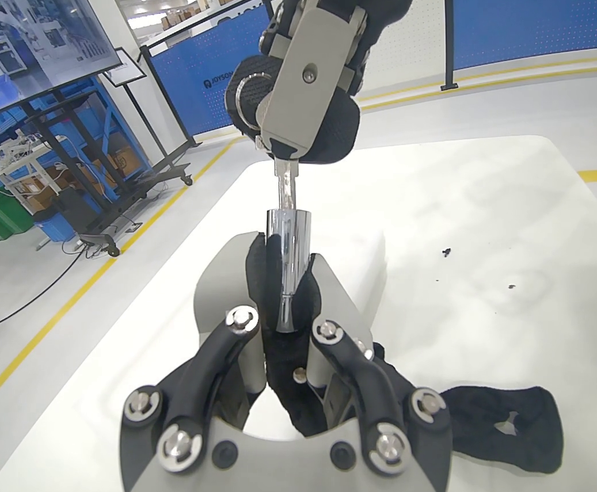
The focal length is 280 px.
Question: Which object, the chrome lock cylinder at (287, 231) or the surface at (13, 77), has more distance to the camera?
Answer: The surface at (13, 77).

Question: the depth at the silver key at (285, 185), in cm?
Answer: Approx. 11.6 cm.

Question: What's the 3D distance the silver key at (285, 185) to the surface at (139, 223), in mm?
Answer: Approx. 2450 mm.

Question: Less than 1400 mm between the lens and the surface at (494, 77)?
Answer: No.

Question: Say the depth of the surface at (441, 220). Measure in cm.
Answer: Approx. 37.6 cm.

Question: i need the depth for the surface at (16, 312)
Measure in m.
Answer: Approx. 1.650 m.

